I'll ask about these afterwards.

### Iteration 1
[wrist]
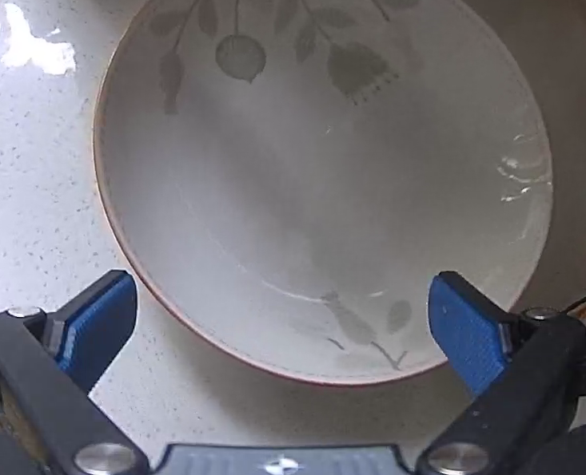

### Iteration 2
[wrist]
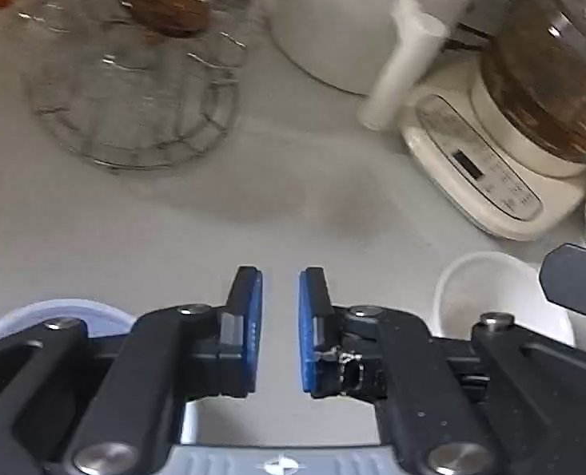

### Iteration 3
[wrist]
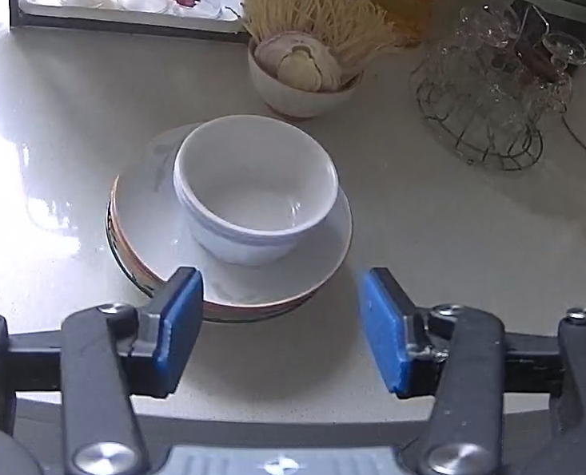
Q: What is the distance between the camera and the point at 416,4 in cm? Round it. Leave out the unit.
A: 71
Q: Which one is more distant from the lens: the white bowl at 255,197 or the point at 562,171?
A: point at 562,171
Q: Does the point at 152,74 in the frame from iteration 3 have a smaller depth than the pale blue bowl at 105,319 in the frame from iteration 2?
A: no
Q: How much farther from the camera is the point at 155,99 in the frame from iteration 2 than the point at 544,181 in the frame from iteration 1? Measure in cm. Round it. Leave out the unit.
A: 13
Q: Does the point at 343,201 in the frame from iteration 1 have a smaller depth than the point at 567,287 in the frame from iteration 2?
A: no
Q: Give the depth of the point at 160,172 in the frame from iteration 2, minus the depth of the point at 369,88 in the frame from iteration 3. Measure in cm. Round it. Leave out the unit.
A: -26
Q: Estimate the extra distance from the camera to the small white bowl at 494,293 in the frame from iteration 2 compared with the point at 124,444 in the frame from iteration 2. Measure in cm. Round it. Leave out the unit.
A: 37
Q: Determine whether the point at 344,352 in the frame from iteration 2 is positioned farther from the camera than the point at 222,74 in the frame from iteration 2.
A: no
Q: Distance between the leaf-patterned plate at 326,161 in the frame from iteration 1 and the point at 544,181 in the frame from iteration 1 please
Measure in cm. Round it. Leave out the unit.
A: 9
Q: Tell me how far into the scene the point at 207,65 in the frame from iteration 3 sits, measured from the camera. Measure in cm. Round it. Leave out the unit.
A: 63
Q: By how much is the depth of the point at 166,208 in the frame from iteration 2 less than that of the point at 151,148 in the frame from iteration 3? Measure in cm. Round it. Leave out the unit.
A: 7
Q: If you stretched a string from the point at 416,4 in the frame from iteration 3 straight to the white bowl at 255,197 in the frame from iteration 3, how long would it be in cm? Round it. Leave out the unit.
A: 39
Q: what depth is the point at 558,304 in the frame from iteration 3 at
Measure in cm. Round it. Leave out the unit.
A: 54
